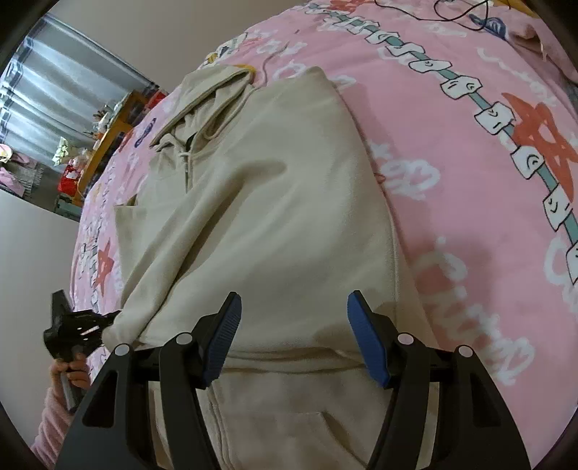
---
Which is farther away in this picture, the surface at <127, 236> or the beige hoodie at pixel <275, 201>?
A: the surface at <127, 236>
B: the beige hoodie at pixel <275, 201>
A
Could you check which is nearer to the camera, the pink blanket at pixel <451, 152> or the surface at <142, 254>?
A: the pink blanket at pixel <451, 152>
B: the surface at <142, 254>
A
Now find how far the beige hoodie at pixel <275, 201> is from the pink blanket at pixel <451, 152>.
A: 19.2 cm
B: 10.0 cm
A
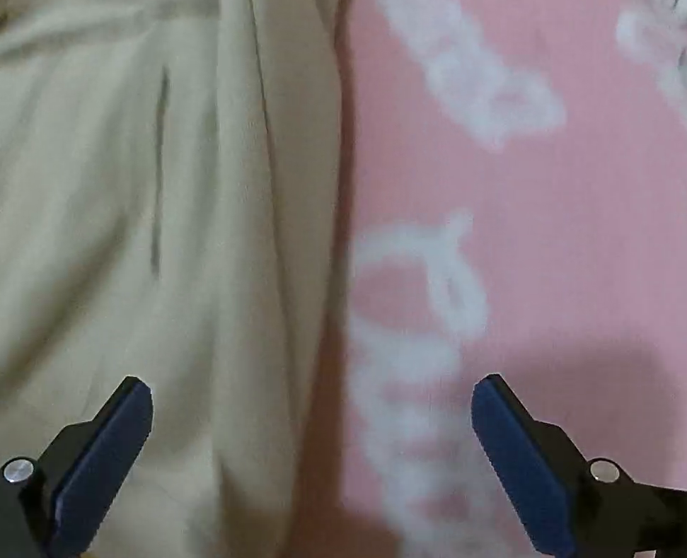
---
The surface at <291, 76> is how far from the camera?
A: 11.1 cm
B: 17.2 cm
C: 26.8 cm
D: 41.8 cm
B
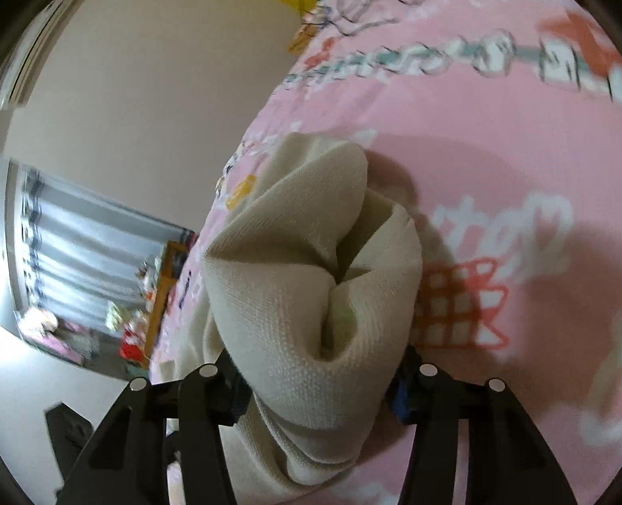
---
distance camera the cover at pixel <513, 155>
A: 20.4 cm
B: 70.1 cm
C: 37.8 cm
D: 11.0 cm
D
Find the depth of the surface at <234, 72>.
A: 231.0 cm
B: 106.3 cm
B
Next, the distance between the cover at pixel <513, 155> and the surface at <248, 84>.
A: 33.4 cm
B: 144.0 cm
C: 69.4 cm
B
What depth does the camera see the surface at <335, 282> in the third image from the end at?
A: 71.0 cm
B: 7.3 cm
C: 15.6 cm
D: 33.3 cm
C
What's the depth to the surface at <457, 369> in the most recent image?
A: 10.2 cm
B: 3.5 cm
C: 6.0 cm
A
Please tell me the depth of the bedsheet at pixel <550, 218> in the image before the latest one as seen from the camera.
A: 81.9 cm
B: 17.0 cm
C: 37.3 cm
B
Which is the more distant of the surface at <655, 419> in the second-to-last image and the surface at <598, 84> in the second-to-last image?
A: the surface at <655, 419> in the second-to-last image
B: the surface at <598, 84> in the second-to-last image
B
